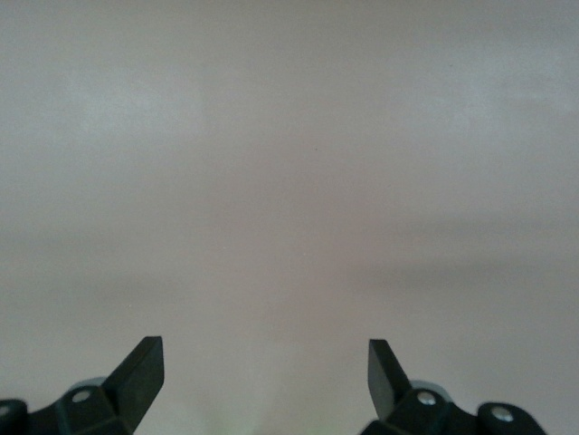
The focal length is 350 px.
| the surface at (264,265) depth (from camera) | 58.0 cm |
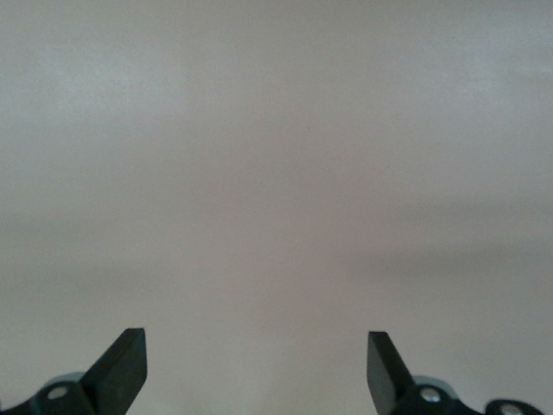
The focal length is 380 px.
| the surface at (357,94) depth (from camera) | 52.7 cm |
